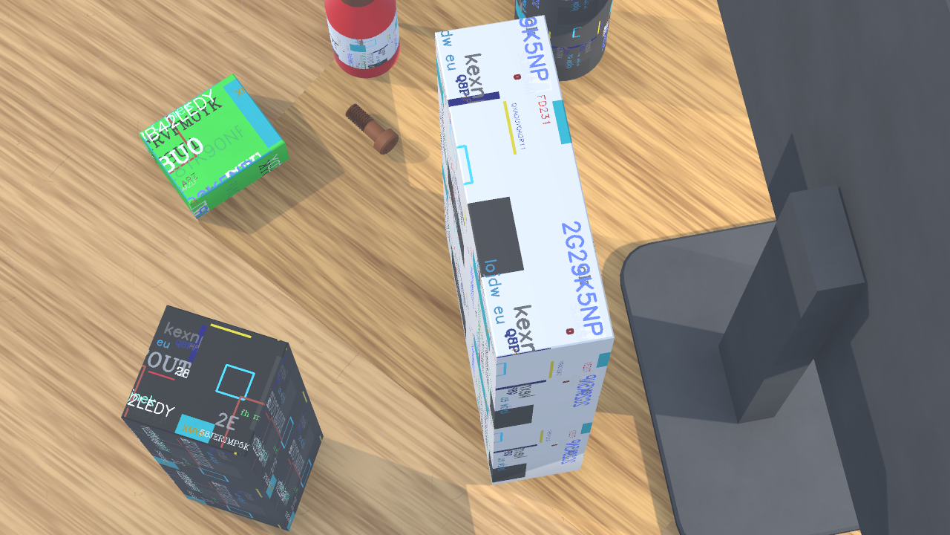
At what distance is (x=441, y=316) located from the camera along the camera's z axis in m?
1.113

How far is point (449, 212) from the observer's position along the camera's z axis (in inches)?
40.67

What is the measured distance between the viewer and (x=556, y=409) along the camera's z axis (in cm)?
91.4

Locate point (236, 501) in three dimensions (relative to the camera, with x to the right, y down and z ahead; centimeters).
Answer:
(-15.0, 14.6, 101.4)

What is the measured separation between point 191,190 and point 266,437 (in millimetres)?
270

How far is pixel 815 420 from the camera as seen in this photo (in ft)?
3.534

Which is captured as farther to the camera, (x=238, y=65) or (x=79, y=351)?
(x=238, y=65)

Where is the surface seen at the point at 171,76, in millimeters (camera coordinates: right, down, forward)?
(-221, -139, 1177)

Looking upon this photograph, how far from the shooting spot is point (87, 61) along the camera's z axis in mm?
1181

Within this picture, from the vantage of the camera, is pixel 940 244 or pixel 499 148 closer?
pixel 940 244

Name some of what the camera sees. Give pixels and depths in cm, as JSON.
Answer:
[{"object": "bolt", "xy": [372, 129], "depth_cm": 114.5}]

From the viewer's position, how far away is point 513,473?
1051mm

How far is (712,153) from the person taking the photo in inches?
45.45

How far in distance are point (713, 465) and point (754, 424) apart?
1.56 inches

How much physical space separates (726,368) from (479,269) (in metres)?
0.319

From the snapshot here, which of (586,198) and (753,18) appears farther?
(586,198)

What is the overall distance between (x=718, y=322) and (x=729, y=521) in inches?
5.34

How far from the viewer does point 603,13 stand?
109.9 centimetres
